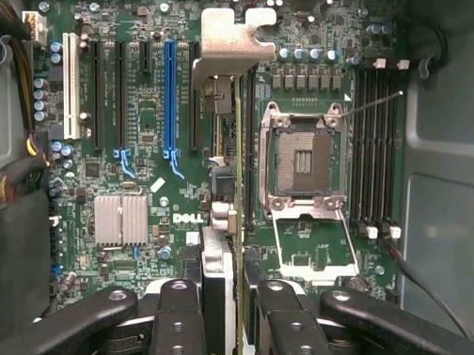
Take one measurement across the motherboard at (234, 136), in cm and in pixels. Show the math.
Physical span: about 30.7 cm
Edges: (50, 141), (403, 132)
Apparent span = sqrt((403 - 50)^2 + (141 - 132)^2) = 353 px
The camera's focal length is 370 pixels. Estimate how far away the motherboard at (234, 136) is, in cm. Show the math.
Depth = focal length * physical span / apparent span = 370 * 30.7 / 353 = 32.2 cm
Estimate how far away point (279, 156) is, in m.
0.322
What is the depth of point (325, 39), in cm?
31.8
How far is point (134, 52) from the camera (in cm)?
31.3
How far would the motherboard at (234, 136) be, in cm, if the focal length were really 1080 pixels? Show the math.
Depth = focal length * physical span / apparent span = 1080 * 30.7 / 353 = 93.9 cm
